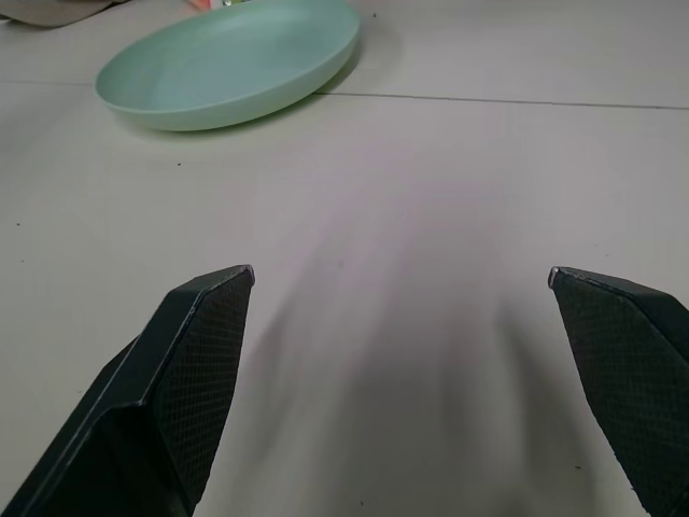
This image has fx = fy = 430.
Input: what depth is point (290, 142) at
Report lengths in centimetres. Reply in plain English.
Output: In camera coordinates, point (290, 142) has a depth of 23.9 cm.
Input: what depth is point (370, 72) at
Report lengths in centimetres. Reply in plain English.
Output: In camera coordinates, point (370, 72) has a depth of 28.3 cm.
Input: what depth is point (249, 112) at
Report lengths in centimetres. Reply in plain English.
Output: In camera coordinates, point (249, 112) has a depth of 24.7 cm.
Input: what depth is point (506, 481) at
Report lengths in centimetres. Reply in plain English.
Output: In camera coordinates, point (506, 481) has a depth of 10.9 cm.
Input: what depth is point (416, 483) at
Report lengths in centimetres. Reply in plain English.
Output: In camera coordinates, point (416, 483) has a depth of 11.4 cm.
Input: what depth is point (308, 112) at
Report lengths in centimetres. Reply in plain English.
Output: In camera coordinates, point (308, 112) has a depth of 25.9 cm.
